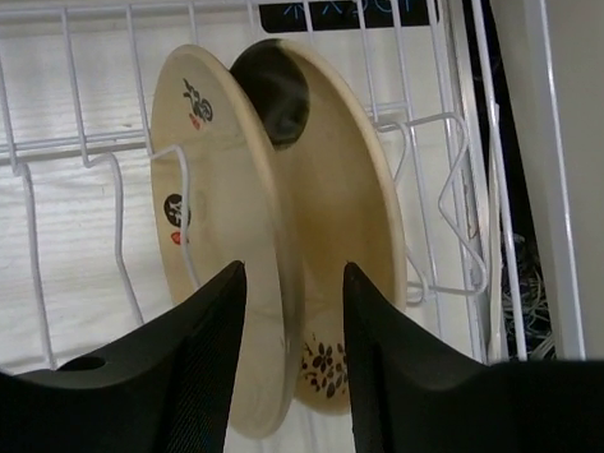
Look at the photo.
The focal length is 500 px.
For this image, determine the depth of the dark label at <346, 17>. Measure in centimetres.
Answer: Approximately 28.5 centimetres
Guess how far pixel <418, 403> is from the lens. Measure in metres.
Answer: Approximately 0.043 metres
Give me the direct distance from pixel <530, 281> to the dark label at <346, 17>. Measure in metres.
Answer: Approximately 0.212 metres
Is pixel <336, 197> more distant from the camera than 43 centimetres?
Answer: No
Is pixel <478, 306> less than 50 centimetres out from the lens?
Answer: Yes
